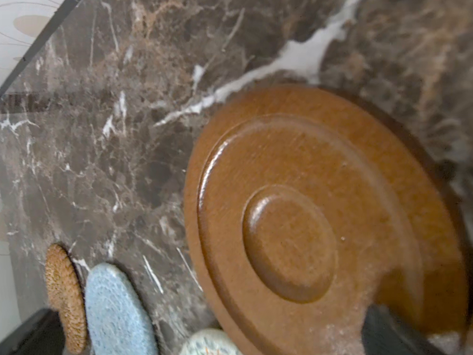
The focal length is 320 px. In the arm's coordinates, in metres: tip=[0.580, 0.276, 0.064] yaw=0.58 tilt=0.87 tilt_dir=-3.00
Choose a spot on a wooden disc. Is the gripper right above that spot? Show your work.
Wooden disc: at (320, 228)
Where the gripper would land: (282, 277)
Gap right in the image ≈ 0.014 m
Gap up in the image ≈ 0.022 m
Image right, in the arm's axes = (cos(yaw), sin(yaw)) = (cos(0.58), sin(0.58)) = (0.836, 0.548)
Image up, in the arm's axes = (-sin(yaw), cos(yaw)) = (-0.548, 0.836)
Move = gap right · image right + gap up · image up = 0.014 · (0.836, 0.548) + 0.022 · (-0.548, 0.836) = (0.000, 0.026) m
Goal = tip + move = (0.580, 0.276) + (0.000, 0.026) = (0.580, 0.302) m
Length of the move = √(0.000² + 0.026²) = 0.026 m
Lined up (within 0.02 m)? 0.026 ≥ 0.02, so no
